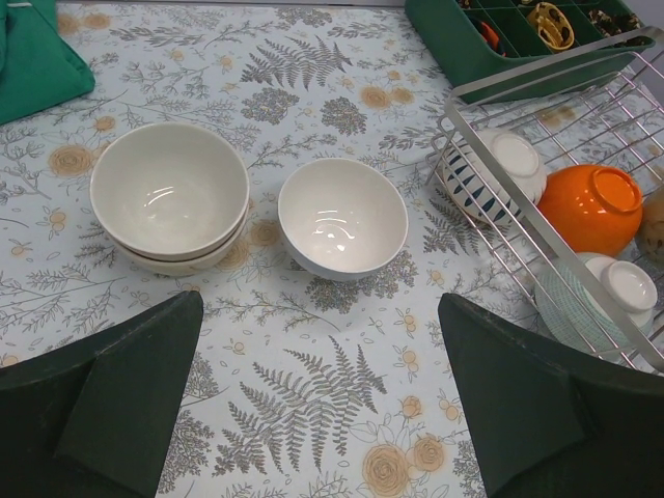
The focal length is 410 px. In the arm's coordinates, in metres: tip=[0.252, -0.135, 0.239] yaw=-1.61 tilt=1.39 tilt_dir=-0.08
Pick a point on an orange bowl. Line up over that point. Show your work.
Orange bowl: pixel (591, 202)
Spot straight below the gripper: (262, 399)
Gap right in the image ≈ 0.312 m
Gap up in the image ≈ 0.192 m
Image right, in the arm's axes = (cos(yaw), sin(yaw)) = (cos(-1.61), sin(-1.61)) = (-0.039, -0.999)
Image up, in the arm's axes = (-sin(yaw), cos(yaw)) = (0.999, -0.039)
Move = gap right × image right + gap up × image up = 0.312 × (-0.039, -0.999) + 0.192 × (0.999, -0.039) = (0.180, -0.319) m
Target = tip + move = (0.252, -0.135) + (0.180, -0.319) = (0.432, -0.454) m
Length of the move = √(0.180² + (-0.319)²) = 0.366 m
Lined up before moving (within 0.02 m)? 0.366 ≥ 0.02, so no
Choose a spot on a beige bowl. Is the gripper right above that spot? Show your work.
Beige bowl: pixel (173, 269)
Spot straight below the gripper: (262, 399)
Gap right in the image ≈ -0.081 m
Gap up in the image ≈ 0.084 m
Image right, in the arm's axes = (cos(yaw), sin(yaw)) = (cos(-1.61), sin(-1.61)) = (-0.039, -0.999)
Image up, in the arm's axes = (-sin(yaw), cos(yaw)) = (0.999, -0.039)
Move = gap right × image right + gap up × image up = -0.081 × (-0.039, -0.999) + 0.084 × (0.999, -0.039) = (0.087, 0.078) m
Target = tip + move = (0.252, -0.135) + (0.087, 0.078) = (0.339, -0.057) m
Length of the move = √(0.087² + 0.078²) = 0.117 m
Lined up (within 0.02 m)? 0.117 ≥ 0.02, so no
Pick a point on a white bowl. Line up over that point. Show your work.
White bowl: pixel (342, 212)
Spot straight below the gripper: (262, 399)
Gap right in the image ≈ 0.061 m
Gap up in the image ≈ 0.176 m
Image right, in the arm's axes = (cos(yaw), sin(yaw)) = (cos(-1.61), sin(-1.61)) = (-0.039, -0.999)
Image up, in the arm's axes = (-sin(yaw), cos(yaw)) = (0.999, -0.039)
Move = gap right × image right + gap up × image up = 0.061 × (-0.039, -0.999) + 0.176 × (0.999, -0.039) = (0.173, -0.068) m
Target = tip + move = (0.252, -0.135) + (0.173, -0.068) = (0.425, -0.203) m
Length of the move = √(0.173² + (-0.068)²) = 0.186 m
Lined up before moving (within 0.02 m)? 0.186 ≥ 0.02, so no
